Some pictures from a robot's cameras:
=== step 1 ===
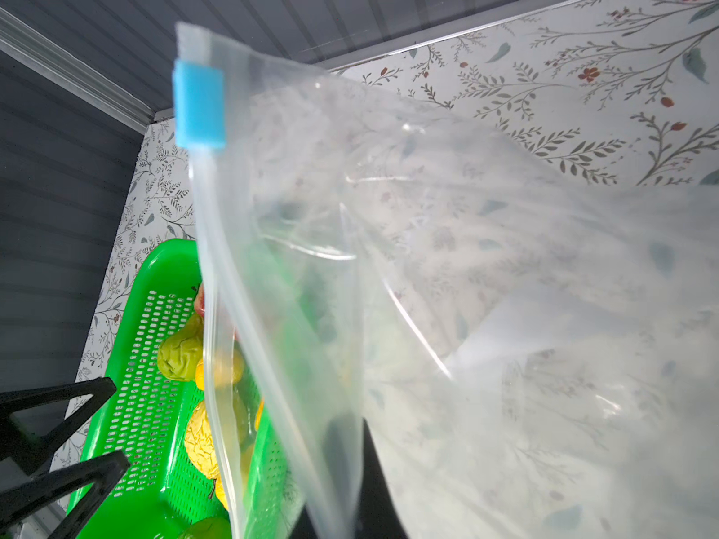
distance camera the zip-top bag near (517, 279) 28.5 centimeters.
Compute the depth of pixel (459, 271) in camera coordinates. 30.5 centimeters.
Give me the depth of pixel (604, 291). 25.6 centimeters.
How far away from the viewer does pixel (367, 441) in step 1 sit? 8.9 centimeters.
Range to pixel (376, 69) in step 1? 40.5 centimeters.
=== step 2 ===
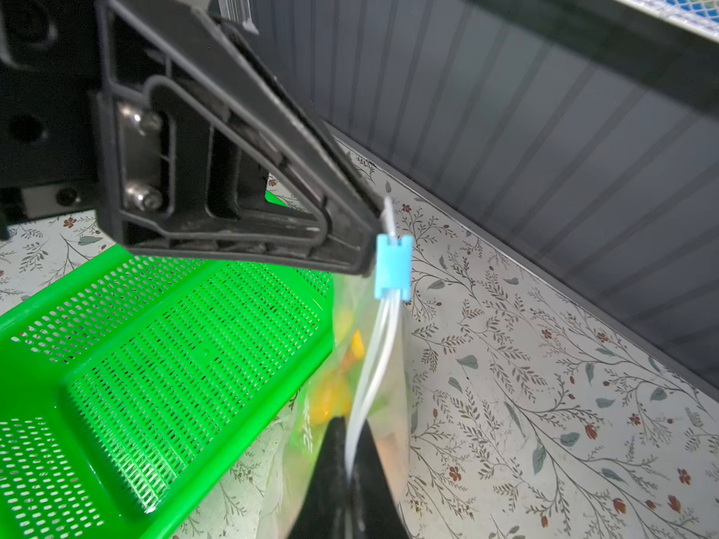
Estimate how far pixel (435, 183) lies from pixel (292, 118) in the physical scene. 56.5 centimeters.
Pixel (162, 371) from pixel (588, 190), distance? 62.3 centimeters.
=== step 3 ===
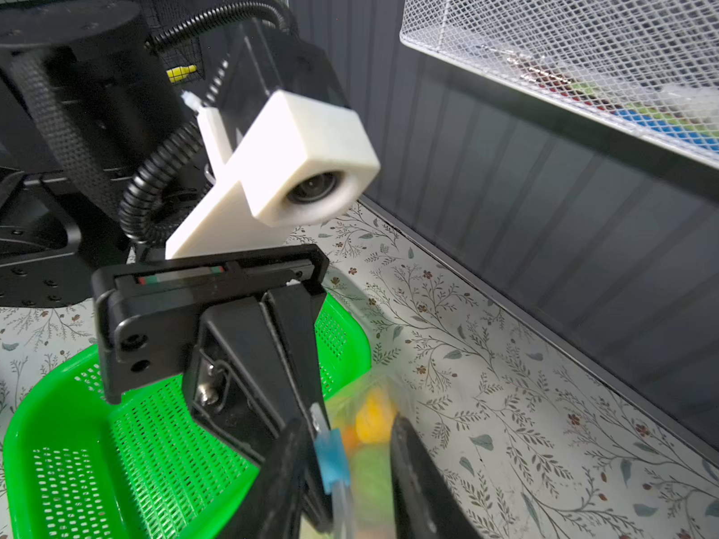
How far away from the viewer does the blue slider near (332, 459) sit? 10.0 centimeters.
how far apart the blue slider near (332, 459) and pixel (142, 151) 14.6 centimeters.
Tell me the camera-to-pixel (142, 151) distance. 13.5 centimeters.
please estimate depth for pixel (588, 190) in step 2 44.4 centimeters.
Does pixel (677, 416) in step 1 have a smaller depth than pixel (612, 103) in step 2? Yes.
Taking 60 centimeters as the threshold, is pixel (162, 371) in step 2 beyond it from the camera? No.
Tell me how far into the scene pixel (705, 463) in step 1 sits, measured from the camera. 21.5 centimeters.
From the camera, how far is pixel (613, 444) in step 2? 41.7 centimeters.
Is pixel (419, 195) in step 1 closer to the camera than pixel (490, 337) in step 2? Yes.
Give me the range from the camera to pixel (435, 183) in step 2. 61.0 centimeters.
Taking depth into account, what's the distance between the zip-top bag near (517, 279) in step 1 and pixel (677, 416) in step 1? 13.4 centimeters.
